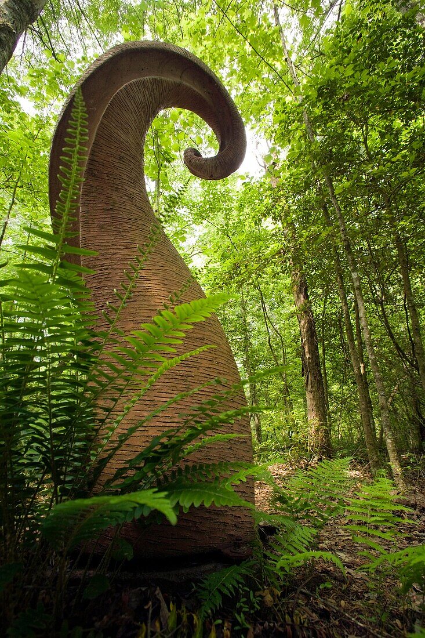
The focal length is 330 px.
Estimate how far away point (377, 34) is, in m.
3.54
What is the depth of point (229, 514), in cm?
149.7
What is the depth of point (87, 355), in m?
1.37
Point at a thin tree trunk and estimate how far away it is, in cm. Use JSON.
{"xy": [353, 274], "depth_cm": 400.2}
